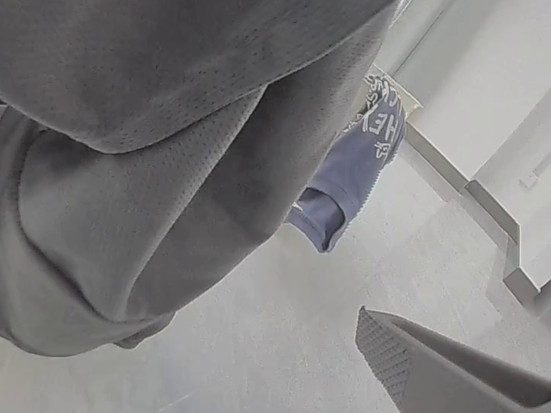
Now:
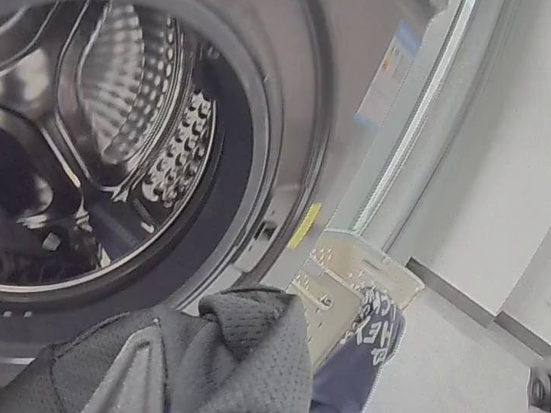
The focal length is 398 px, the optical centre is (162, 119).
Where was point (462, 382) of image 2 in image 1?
[437, 229]
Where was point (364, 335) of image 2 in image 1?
[370, 124]
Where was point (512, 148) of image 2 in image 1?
[514, 17]
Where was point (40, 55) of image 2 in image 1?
out of view
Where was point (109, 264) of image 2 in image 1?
out of view
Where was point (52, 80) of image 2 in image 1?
out of view
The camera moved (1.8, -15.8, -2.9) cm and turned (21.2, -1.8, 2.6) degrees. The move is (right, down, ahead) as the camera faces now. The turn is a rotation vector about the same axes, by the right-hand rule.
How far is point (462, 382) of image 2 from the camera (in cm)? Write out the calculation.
Same point in image 1: (437, 229)
Lens distortion: too large to triangulate
Depth by eye ≈ 108.5 cm
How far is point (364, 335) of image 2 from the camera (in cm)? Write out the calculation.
Same point in image 1: (370, 124)
Lens distortion: too large to triangulate
Depth by eye ≈ 57.7 cm
